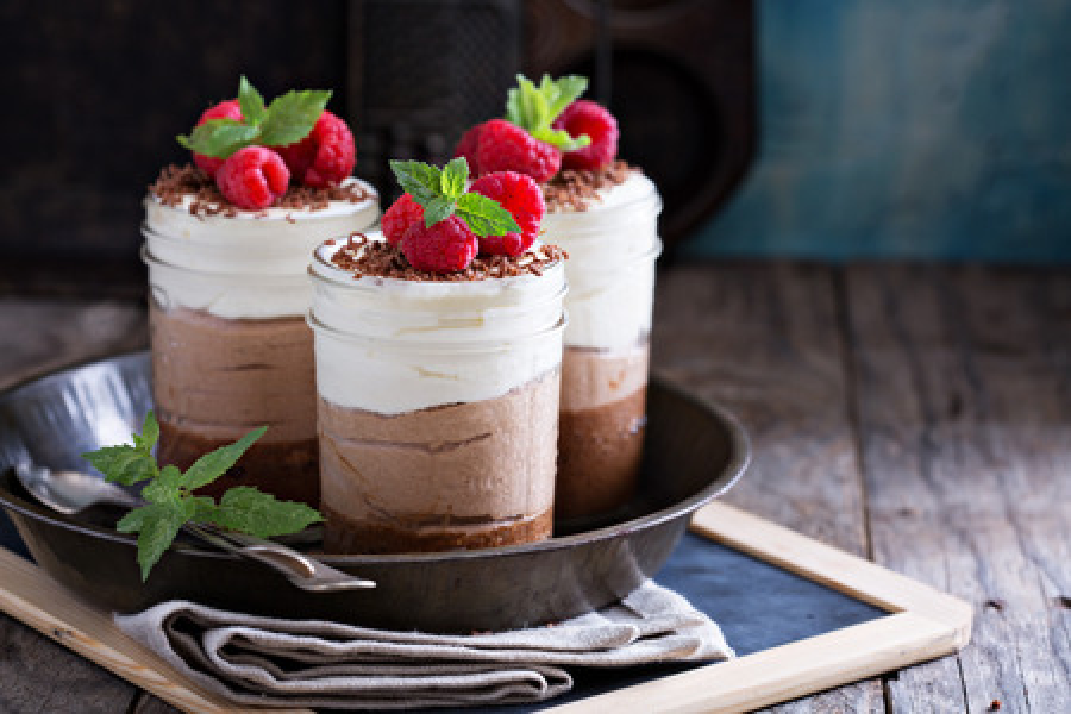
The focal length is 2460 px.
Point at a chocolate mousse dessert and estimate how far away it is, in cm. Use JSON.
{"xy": [593, 272], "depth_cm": 75.7}
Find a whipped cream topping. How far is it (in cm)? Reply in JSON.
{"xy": [431, 336], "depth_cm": 68.1}
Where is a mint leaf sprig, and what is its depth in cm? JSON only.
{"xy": [184, 500], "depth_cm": 69.6}
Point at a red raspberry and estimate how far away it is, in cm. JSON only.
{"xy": [517, 205], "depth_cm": 70.1}
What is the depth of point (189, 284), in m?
0.750
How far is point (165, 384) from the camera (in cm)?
77.2
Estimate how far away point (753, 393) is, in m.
1.037
